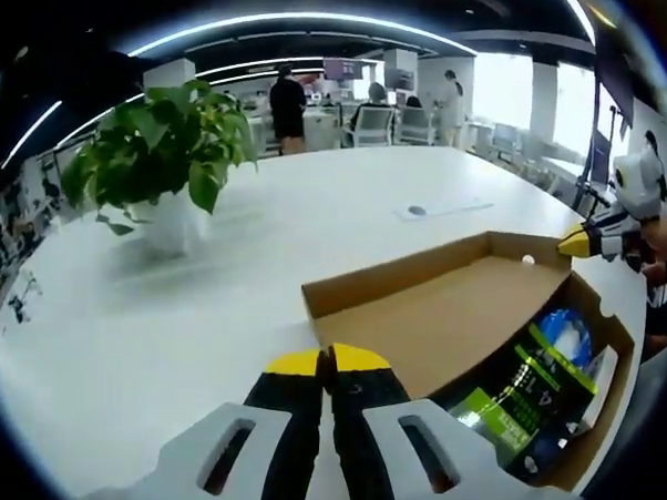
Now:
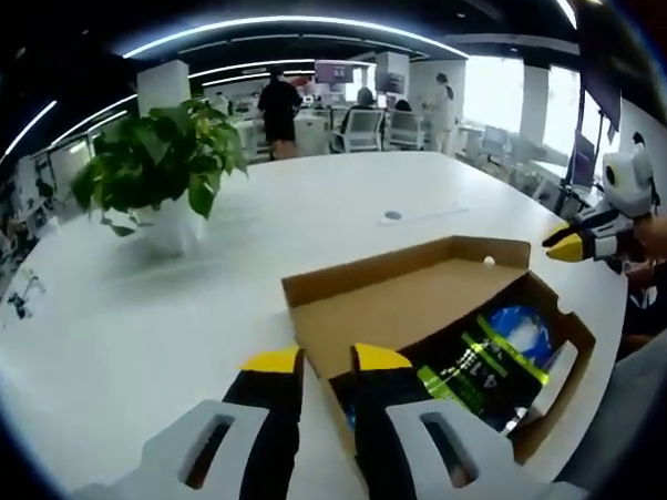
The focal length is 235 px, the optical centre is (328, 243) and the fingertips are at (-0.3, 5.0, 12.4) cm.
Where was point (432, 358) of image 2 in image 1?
[486, 378]
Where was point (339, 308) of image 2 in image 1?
[372, 319]
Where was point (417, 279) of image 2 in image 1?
[455, 282]
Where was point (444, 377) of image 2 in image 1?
[498, 399]
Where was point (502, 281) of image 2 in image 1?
[549, 283]
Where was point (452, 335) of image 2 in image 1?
[507, 349]
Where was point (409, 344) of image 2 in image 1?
[472, 365]
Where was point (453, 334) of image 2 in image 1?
[508, 347]
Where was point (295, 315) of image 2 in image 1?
[319, 326]
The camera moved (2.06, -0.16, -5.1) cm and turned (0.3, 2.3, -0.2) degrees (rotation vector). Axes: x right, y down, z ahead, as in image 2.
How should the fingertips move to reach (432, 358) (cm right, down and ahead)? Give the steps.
Match in image 1: (486, 378)
Lens distortion: too large to triangulate
Depth ≈ 18.8 cm
Right of the camera ≈ 10.0 cm
Down from the camera ≈ 11.0 cm
From the fingertips = (right, down, depth) - fingertips = (10.0, 11.0, 18.8) - (-0.3, 5.0, 12.4) = (10.3, 6.0, 6.4) cm
Between the fingers? no
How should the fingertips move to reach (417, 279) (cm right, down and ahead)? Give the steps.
Match in image 1: (455, 282)
Lens distortion: too large to triangulate
Depth ≈ 31.2 cm
Right of the camera ≈ 12.6 cm
Down from the camera ≈ 5.2 cm
From the fingertips = (right, down, depth) - fingertips = (12.6, 5.2, 31.2) - (-0.3, 5.0, 12.4) = (12.9, 0.2, 18.8) cm
Between the fingers? no
